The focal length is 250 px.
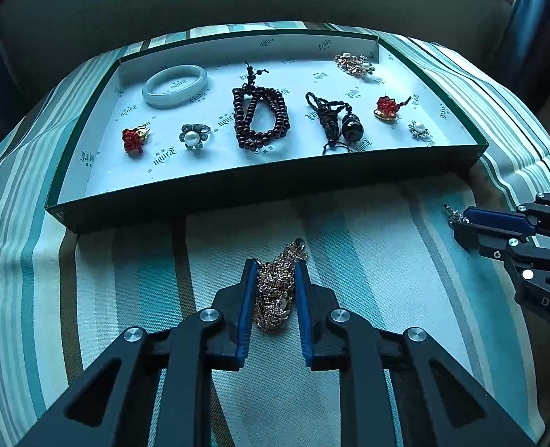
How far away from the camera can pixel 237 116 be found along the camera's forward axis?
0.166 m

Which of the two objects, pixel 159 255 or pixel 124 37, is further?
pixel 124 37

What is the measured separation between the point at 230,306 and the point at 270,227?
65 millimetres

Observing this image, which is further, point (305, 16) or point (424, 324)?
point (305, 16)

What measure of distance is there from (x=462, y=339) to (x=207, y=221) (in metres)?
0.177

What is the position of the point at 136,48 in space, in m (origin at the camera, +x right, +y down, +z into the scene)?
(-0.265, -0.325, 0.328)

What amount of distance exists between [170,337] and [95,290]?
0.089 meters

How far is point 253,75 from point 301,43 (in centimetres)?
12.0

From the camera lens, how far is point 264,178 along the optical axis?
12.9 cm

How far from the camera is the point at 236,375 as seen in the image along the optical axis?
105 mm

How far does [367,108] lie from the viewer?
0.671ft

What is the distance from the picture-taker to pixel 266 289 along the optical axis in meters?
0.121

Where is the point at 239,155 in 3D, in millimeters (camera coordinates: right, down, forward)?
(-25, -47, 168)

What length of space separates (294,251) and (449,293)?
0.105m

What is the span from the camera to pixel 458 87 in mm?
265

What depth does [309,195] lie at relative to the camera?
0.155m

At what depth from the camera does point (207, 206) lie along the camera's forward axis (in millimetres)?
142

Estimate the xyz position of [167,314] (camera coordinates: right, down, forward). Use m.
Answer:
(-0.057, 0.049, 0.118)

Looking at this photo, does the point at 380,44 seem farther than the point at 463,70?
No

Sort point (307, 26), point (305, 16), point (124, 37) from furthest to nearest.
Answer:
point (305, 16) > point (124, 37) > point (307, 26)

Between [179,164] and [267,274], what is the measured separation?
100mm

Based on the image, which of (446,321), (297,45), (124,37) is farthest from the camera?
(124,37)

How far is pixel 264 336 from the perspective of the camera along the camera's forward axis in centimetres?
11.6
